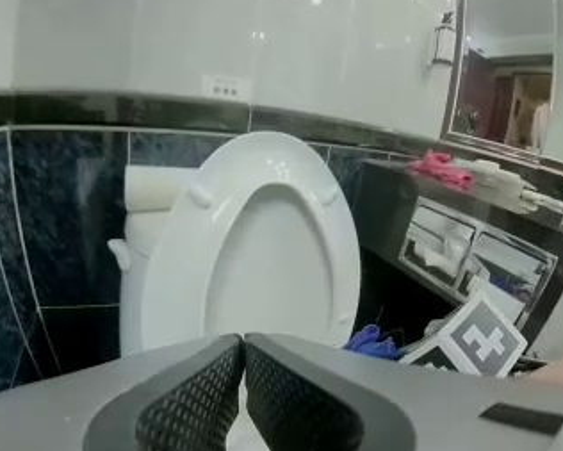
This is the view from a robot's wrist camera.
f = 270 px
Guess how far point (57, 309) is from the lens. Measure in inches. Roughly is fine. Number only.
19
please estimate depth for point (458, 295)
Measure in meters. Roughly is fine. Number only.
0.52
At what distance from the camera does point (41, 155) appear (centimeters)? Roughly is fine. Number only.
36
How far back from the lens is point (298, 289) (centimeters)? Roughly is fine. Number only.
45
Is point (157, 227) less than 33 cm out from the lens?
no
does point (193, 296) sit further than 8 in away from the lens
yes
